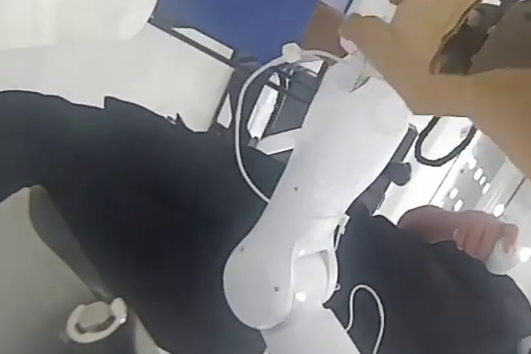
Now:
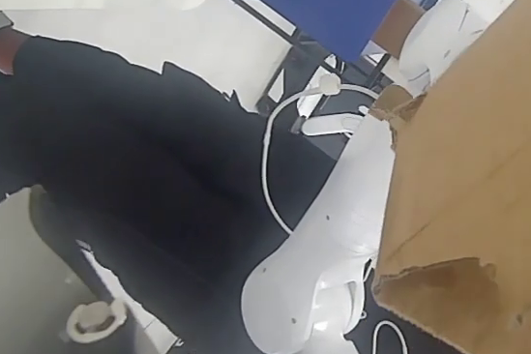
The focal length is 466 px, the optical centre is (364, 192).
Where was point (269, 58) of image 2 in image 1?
[212, 84]
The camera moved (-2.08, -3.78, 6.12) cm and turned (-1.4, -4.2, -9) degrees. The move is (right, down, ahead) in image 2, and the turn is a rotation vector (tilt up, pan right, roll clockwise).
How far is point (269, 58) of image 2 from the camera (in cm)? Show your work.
Same point in image 1: (212, 84)
Lens distortion: small
Corrected for the turn = (212, 84) rotated by (1.4, 4.2, 9) degrees = (267, 55)
Shift in y = 55 − 58 = -3 px, too small to triangulate
Depth ≈ 304.0 cm
